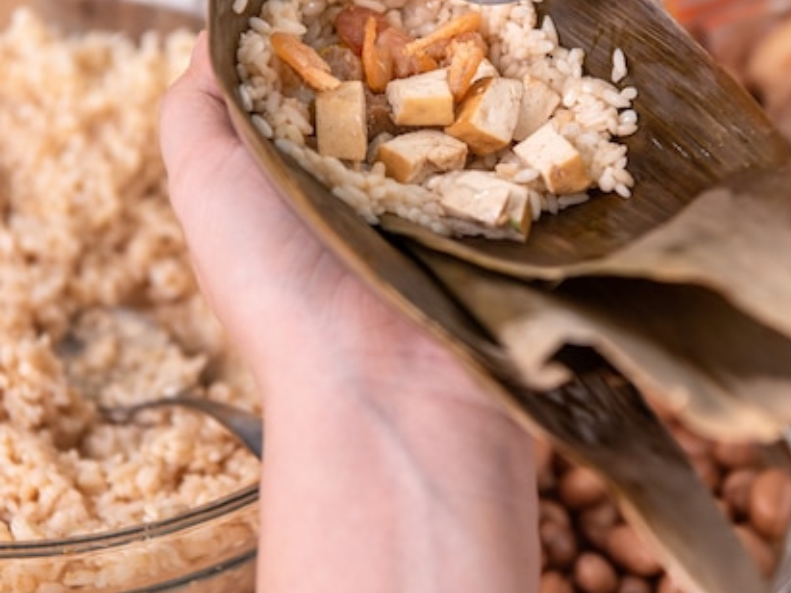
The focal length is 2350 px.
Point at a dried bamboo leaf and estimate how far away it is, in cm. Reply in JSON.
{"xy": [678, 103], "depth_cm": 55.6}
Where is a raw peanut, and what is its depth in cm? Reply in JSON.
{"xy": [772, 501], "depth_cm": 63.1}
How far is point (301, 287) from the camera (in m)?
0.53
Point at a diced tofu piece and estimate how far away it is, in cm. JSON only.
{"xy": [485, 201], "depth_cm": 52.5}
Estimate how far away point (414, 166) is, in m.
0.53
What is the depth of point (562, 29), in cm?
57.0
